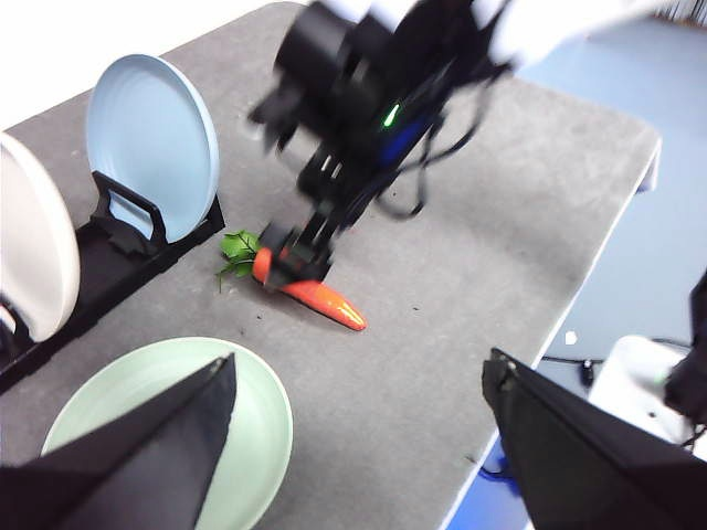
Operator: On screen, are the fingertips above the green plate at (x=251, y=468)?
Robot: yes
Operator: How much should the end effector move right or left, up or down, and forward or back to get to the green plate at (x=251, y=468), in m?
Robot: 0.09 left / 0.24 down / 0.22 forward
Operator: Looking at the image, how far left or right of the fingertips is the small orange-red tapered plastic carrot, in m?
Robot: 0.05 left
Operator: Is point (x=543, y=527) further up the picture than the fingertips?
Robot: no
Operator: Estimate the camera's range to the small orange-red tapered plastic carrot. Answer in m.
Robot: 0.52
